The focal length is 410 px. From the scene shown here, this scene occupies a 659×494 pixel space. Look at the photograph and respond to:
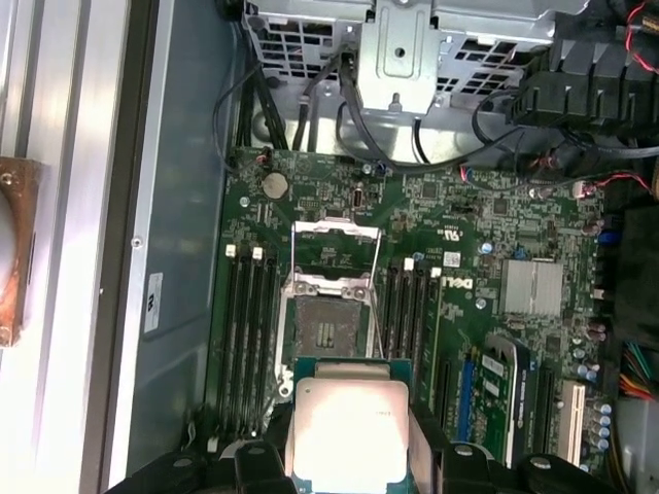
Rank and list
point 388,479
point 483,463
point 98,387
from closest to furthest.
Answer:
point 483,463 → point 388,479 → point 98,387

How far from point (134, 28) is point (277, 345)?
229 millimetres

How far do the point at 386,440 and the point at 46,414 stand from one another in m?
0.331

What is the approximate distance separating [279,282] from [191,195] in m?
0.106

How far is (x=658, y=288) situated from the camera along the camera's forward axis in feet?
0.865

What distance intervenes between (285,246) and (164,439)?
0.516ft

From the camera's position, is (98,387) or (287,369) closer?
(98,387)

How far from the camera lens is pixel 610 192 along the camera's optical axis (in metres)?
0.321

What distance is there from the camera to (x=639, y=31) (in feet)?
0.811

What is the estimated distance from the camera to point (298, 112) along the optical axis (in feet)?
1.130

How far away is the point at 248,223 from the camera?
12.81 inches

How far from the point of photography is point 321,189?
32.7 centimetres

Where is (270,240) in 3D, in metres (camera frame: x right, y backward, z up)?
(-0.045, -0.325, 0.009)

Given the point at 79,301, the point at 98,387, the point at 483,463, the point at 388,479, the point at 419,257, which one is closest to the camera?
the point at 483,463

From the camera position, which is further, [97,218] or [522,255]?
[97,218]

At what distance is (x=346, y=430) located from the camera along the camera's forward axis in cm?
15.0

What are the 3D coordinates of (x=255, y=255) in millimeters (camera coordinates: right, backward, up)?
(-54, -308, -3)

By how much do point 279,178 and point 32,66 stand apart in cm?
24.1

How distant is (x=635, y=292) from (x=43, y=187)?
0.470 m

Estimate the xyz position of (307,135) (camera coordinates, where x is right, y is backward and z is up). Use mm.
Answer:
(-17, -342, 97)

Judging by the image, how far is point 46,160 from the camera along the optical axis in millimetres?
346

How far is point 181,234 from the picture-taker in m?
0.241

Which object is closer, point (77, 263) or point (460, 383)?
point (460, 383)
